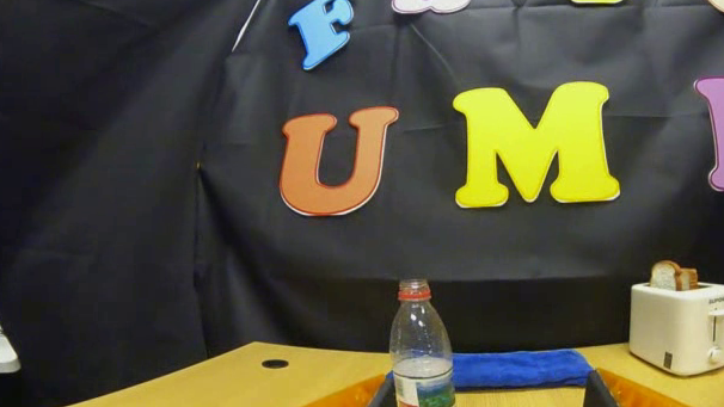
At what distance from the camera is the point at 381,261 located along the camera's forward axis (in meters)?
0.752

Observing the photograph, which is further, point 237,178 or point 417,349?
point 237,178

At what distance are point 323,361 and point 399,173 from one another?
17.78 inches

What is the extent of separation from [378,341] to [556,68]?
776 millimetres

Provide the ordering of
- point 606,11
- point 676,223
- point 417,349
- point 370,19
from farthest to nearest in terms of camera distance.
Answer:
point 370,19, point 606,11, point 676,223, point 417,349

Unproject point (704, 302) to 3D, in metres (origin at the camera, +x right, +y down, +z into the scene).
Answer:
(0.441, 0.154, 0.332)

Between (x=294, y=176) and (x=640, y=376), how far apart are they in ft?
2.667

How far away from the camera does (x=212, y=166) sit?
92.7cm

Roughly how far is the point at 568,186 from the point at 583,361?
373 millimetres

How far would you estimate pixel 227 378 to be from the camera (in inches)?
21.79

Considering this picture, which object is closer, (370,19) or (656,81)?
(656,81)

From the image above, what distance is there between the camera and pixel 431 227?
2.404ft

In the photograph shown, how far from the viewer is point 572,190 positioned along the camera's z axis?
633 millimetres

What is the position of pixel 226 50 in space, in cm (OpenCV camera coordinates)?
(-45.5, -50.9, 102.5)

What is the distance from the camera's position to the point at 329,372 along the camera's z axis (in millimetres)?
596

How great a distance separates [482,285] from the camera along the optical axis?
66.9 cm

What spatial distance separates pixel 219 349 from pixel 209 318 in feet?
0.293

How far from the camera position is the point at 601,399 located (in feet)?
0.312

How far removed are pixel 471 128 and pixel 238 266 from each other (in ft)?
2.112

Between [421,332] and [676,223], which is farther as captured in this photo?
[676,223]

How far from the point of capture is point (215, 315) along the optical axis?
0.854m

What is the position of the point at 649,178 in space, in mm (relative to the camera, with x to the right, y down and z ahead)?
(531, -62, 559)

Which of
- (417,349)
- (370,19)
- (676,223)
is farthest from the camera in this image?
(370,19)
